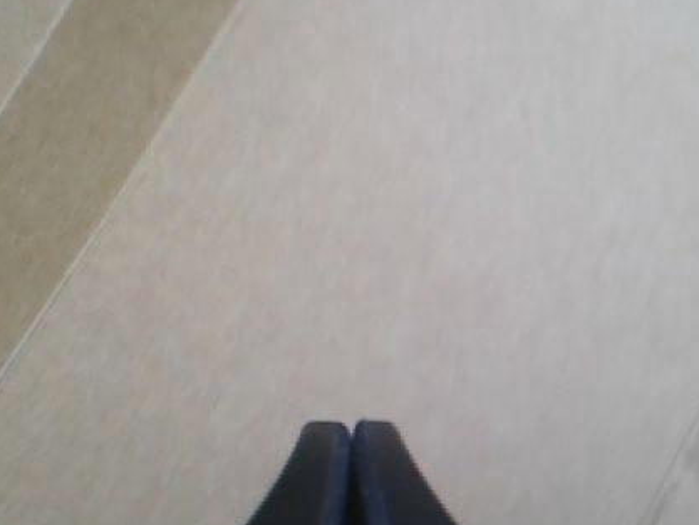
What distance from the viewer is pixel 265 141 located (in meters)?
0.30

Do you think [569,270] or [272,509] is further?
[569,270]

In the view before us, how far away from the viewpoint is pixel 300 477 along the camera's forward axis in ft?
0.33

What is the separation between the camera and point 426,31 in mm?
302

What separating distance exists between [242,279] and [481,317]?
85mm

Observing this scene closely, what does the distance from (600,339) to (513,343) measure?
25mm

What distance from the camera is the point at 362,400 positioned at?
25.9 cm

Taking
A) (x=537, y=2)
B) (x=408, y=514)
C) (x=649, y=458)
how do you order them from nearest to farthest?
(x=408, y=514) < (x=649, y=458) < (x=537, y=2)

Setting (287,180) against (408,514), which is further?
(287,180)

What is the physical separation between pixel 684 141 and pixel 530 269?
0.06m

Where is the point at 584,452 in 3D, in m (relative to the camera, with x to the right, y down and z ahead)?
(0.065, 0.053, 0.232)

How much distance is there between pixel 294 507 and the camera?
92 millimetres

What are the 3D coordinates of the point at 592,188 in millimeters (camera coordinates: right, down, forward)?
(76, -23, 262)

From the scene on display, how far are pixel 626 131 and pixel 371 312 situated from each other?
0.10 m

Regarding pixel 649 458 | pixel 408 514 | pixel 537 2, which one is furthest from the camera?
pixel 537 2

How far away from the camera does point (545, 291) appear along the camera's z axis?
0.25 metres

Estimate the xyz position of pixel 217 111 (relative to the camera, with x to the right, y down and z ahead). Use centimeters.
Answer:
(-5.0, -5.7, 31.4)

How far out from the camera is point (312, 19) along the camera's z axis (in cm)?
31.9

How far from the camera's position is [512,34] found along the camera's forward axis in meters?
0.29

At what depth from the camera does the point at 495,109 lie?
28.2 cm

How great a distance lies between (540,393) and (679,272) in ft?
0.18

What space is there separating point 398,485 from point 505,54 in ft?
0.72

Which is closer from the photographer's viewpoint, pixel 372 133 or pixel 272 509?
pixel 272 509
